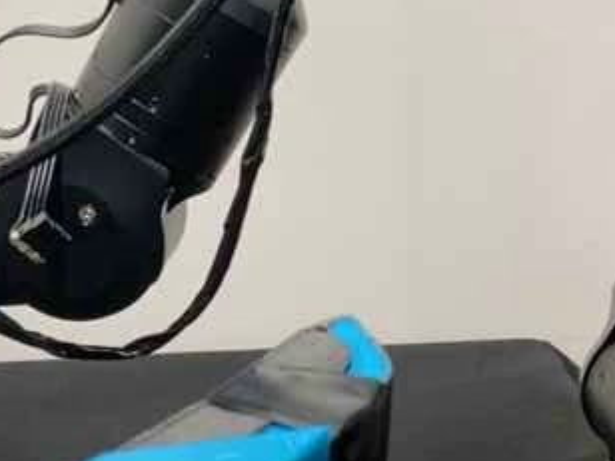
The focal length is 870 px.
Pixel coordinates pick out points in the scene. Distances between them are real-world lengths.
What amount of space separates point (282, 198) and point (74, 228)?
1.282 feet

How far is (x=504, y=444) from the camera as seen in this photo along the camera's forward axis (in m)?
0.554

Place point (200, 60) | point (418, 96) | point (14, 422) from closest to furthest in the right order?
point (200, 60), point (14, 422), point (418, 96)

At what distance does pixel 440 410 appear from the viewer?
0.587m

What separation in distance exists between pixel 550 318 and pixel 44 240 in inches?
20.32

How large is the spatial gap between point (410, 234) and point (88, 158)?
0.428 meters

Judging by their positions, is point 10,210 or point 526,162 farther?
point 526,162

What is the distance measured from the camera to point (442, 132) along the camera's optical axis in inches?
27.23

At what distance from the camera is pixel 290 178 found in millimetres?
693

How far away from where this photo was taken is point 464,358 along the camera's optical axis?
676 millimetres

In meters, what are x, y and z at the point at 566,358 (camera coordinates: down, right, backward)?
(0.098, 0.195, -0.685)

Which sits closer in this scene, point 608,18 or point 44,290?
point 44,290

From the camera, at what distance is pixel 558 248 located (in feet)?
2.354

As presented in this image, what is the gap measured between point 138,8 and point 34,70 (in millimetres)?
400

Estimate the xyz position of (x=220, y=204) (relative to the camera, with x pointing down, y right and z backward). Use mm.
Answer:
(-22, -72, -717)

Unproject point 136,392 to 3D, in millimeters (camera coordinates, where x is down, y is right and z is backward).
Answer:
(120, -126, -633)

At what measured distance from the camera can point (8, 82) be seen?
0.667m

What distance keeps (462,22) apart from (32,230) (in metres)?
0.450

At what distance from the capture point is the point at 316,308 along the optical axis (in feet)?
2.333

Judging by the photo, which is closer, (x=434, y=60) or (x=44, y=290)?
(x=44, y=290)

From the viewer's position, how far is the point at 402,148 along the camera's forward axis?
0.691 metres

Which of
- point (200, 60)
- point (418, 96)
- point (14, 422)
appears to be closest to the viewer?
point (200, 60)

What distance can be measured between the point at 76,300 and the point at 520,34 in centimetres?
46.5
